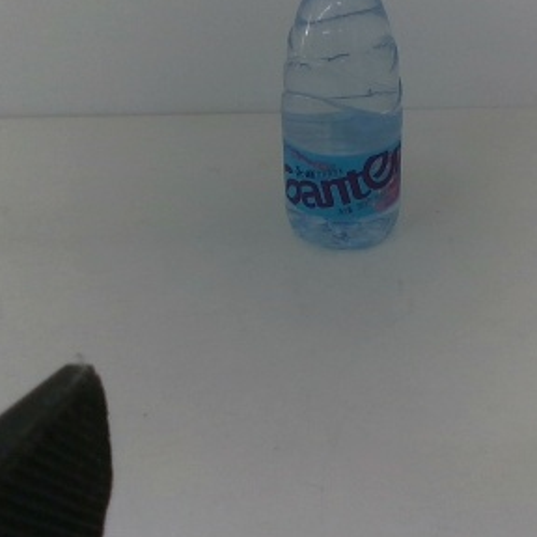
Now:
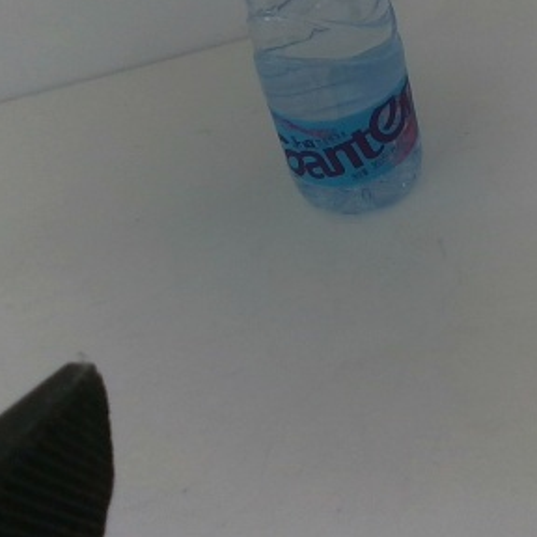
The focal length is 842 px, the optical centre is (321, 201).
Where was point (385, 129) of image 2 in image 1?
[374, 176]
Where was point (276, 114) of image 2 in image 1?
[288, 145]
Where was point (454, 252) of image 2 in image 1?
[409, 291]
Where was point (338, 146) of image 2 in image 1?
[333, 180]
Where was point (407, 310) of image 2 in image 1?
[362, 324]
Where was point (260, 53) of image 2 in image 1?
[286, 93]
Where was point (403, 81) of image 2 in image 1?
[397, 143]
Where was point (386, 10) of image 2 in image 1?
[398, 83]
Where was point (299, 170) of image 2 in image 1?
[295, 199]
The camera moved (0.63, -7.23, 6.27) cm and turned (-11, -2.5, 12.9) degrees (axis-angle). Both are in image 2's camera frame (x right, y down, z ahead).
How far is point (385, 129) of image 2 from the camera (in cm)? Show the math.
In image 1: (374, 176)
Lens distortion: small
Corrected for the turn = (374, 176) rotated by (11, 2.5, -12.9) degrees = (387, -4)
Disparity in y = -4 - 129 = -133 px
Pixels from centre = -4 - 201 = -205 px
Depth = (focal length * move down - pixels from centre * move ahead) / disparity = (842 * (-7.23) - (-205) * 6.27) / (-133) = (-6087.66 - (-1285.35)) / (-133) = -4802.31 / (-133) = 36.1 cm
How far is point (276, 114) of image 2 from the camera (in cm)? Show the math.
In image 1: (288, 145)
Lens distortion: small
Corrected for the turn = (288, 145) rotated by (11, 2.5, -12.9) degrees = (294, -15)
Disparity in y = -15 - 114 = -129 px
Pixels from centre = -15 - 201 = -216 px
Depth = (focal length * move down - pixels from centre * move ahead) / disparity = (842 * (-7.23) - (-216) * 6.27) / (-129) = (-6087.66 - (-1354.32)) / (-129) = -4733.34 / (-129) = 36.7 cm
